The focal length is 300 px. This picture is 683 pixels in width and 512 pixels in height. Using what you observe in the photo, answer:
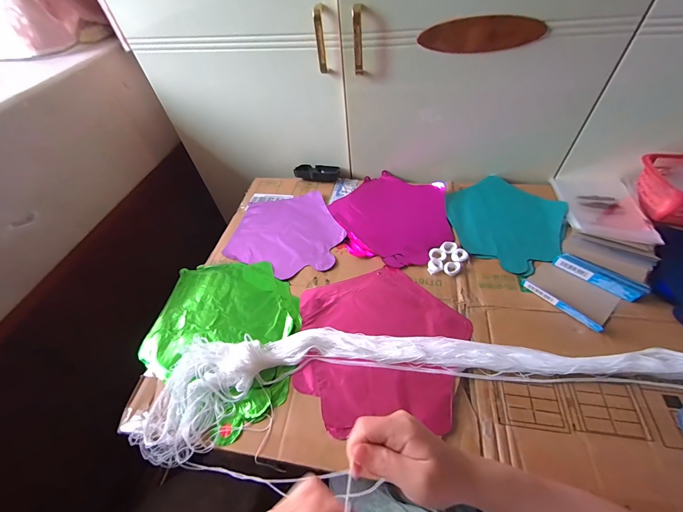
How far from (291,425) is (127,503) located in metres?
0.899

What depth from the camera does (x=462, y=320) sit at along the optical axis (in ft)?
1.532

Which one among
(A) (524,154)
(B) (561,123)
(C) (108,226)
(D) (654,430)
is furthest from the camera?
(C) (108,226)

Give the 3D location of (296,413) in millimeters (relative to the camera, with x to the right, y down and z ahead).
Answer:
(-61, 214, 402)

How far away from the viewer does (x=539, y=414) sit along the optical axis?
38.6 centimetres

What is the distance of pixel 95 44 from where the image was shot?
75.3 centimetres

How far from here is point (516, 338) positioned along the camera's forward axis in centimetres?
44.9

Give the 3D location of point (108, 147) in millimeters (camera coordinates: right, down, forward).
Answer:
(-608, -282, 773)

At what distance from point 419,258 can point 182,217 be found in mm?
800

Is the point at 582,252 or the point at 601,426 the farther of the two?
the point at 582,252

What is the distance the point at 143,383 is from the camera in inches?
18.12

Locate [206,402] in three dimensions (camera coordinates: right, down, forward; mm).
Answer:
(-188, 204, 412)

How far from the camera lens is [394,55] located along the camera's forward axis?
0.542 meters

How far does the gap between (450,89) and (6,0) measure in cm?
100.3

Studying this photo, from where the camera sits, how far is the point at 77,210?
737 millimetres

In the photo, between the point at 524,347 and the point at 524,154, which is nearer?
the point at 524,347

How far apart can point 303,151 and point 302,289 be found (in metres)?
0.395

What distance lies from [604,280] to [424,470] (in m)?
0.461

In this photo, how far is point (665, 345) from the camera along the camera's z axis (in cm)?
43.4

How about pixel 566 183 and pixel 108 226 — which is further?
pixel 108 226

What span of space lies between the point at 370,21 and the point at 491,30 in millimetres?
204

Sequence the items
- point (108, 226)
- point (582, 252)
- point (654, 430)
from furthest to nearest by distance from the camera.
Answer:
point (108, 226) > point (582, 252) > point (654, 430)

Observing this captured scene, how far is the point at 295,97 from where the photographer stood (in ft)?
2.180
